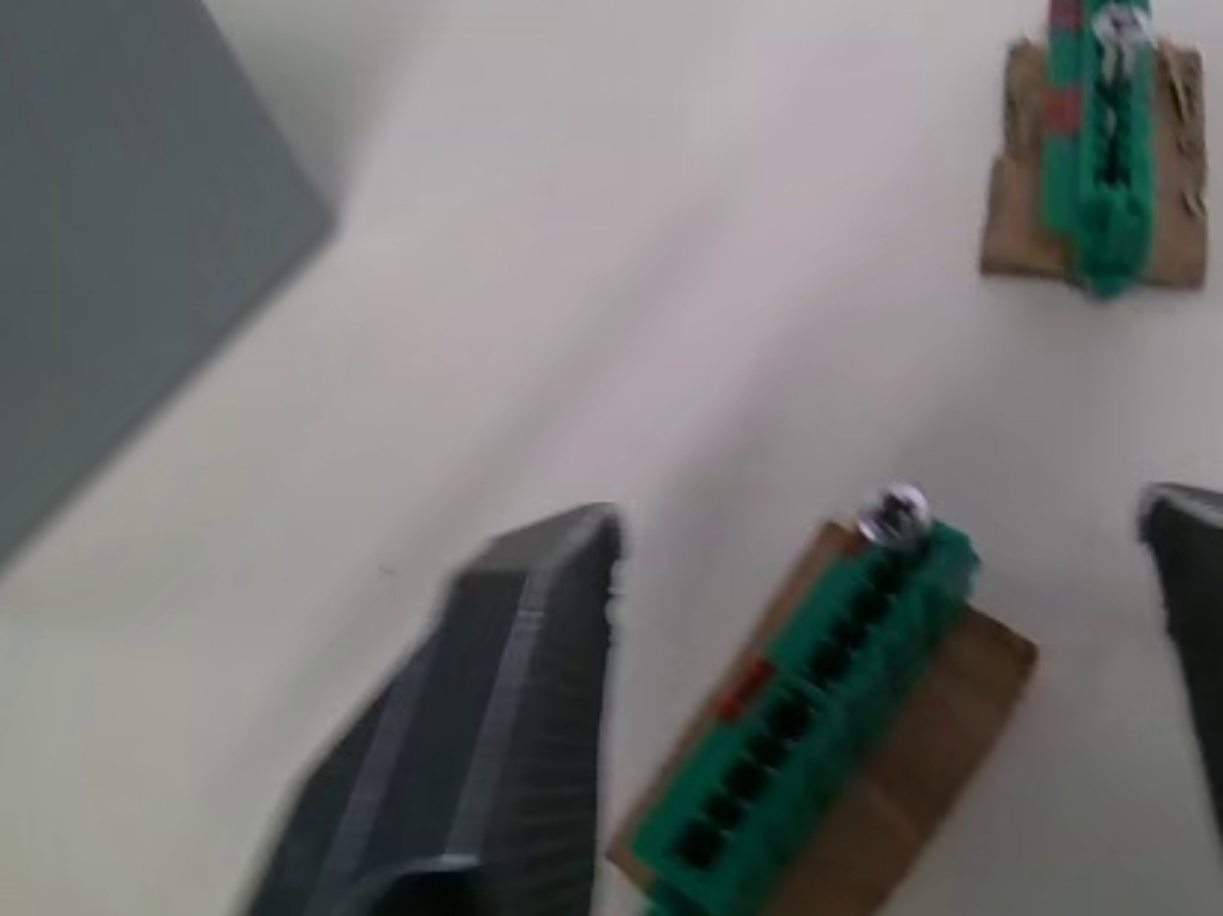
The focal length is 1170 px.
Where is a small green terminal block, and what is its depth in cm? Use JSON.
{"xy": [804, 713], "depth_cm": 11.1}
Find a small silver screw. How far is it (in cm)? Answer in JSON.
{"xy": [896, 521], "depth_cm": 11.3}
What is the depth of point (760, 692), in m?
0.110
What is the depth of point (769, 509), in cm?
13.3
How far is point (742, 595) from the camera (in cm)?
12.9
